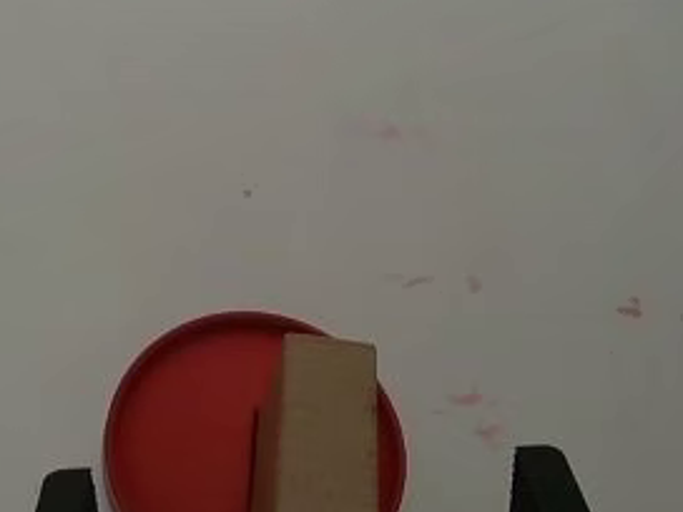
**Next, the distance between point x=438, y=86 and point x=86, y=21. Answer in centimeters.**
10.4 cm

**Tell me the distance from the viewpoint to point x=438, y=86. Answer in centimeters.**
29.5 cm

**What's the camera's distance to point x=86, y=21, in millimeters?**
274 mm

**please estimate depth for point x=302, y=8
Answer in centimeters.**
29.6 cm

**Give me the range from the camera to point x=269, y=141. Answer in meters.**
0.272 m

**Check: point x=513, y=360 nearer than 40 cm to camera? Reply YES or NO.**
YES

